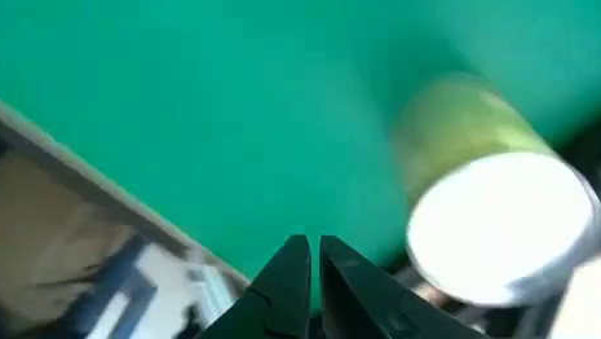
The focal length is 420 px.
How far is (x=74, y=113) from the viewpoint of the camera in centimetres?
26.4

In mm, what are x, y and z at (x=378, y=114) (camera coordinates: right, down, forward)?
(43, -30, 237)

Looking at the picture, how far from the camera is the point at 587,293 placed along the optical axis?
0.880 feet

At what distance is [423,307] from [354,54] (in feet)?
0.573

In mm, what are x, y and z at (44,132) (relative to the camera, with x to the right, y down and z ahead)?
(-170, -25, 273)

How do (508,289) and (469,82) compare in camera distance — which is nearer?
(508,289)

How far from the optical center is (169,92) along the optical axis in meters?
0.247

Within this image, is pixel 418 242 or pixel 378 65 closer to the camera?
pixel 418 242

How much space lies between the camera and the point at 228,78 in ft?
0.783

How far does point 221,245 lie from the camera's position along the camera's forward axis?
299mm

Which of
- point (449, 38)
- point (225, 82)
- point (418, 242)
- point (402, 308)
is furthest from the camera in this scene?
point (225, 82)

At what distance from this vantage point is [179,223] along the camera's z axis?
0.961 ft

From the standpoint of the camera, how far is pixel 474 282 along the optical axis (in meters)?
0.163

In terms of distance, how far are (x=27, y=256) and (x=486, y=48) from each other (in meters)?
0.553

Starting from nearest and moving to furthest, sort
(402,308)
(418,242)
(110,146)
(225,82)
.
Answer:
1. (402,308)
2. (418,242)
3. (225,82)
4. (110,146)

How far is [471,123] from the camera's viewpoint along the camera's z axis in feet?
0.550

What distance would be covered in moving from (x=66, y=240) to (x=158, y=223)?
30.1 cm

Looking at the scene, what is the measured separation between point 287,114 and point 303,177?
0.138 ft

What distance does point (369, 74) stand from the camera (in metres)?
0.227

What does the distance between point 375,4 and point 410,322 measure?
0.180m

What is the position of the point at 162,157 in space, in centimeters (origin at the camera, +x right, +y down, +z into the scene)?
(-9.0, -0.8, 27.0)

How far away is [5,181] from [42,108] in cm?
32.4

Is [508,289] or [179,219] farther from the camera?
[179,219]
